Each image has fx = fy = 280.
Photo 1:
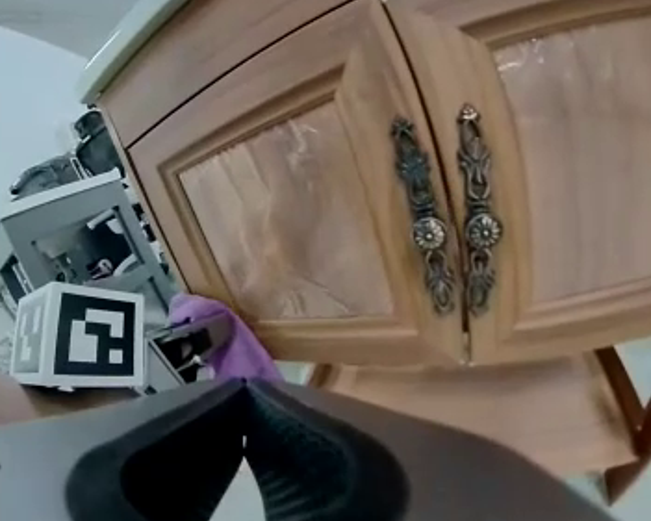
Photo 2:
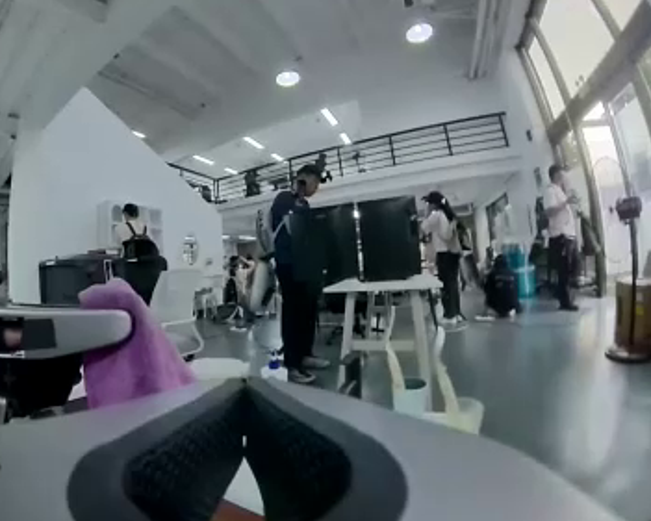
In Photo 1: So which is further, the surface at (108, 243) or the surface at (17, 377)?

surface at (108, 243)

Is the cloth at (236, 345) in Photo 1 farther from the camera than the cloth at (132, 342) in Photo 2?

Yes

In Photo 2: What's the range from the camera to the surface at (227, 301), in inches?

197.0

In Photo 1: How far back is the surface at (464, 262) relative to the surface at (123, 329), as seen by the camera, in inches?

2.1

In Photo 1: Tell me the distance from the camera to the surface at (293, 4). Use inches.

5.7

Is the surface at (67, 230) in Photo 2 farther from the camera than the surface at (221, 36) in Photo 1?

Yes

